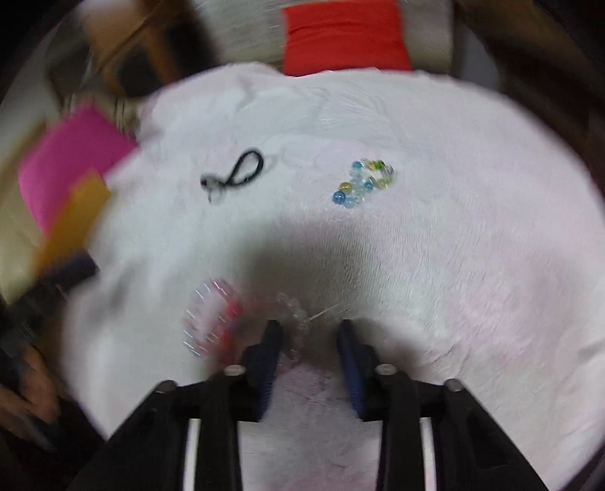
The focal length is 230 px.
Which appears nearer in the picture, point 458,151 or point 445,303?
point 445,303

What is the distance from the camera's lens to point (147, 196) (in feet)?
0.862

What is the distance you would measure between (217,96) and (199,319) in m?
0.537

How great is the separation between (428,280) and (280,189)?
13.8cm

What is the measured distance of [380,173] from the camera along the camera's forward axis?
7.08 inches

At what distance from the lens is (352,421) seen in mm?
102

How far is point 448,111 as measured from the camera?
0.238 m

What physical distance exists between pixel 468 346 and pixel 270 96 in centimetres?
48.0

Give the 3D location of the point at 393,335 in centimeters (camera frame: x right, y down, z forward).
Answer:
(4.9, 3.9, 11.9)

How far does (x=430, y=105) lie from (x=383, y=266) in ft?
0.989

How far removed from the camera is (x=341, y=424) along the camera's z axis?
0.102m

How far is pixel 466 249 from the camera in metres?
0.136

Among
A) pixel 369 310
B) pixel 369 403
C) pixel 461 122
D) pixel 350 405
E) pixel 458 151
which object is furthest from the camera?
pixel 461 122

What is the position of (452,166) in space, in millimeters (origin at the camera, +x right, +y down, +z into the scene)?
(139, -95, 176)

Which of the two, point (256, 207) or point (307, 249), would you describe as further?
point (256, 207)

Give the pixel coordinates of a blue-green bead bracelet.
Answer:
(367, 184)

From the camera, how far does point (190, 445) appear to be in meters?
0.102

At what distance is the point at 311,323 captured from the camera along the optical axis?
0.132 m
